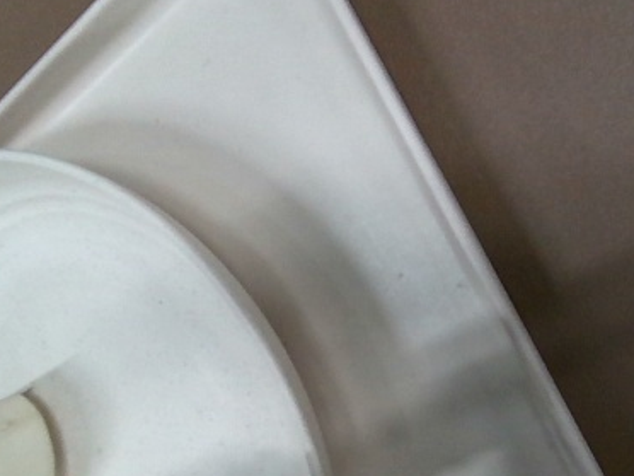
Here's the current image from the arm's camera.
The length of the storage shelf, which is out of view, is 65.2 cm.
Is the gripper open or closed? This cannot be determined, as no gripper is clearly visible in the photograph.
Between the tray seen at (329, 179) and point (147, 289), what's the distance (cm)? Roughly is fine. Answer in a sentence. The direct distance between the tray seen at (329, 179) and point (147, 289) works out to 6 cm.
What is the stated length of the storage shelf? The stated length of the storage shelf is 65.2 cm.
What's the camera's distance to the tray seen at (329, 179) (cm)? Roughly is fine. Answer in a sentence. The distance from the camera to the tray seen at (329, 179) comes out to 17 cm.
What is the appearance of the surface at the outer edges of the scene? A plain brown surface
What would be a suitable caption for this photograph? Round white dish on a white tray
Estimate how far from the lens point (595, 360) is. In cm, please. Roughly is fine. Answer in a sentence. By my estimate, point (595, 360) is 15 cm from the camera.
